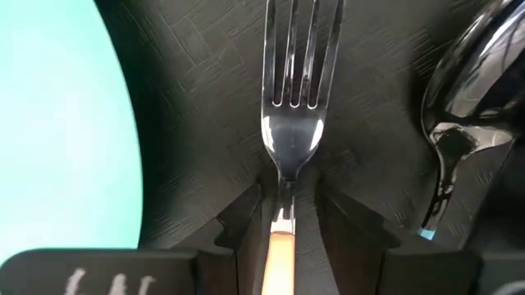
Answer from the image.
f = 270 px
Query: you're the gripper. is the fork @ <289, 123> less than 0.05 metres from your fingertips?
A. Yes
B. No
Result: A
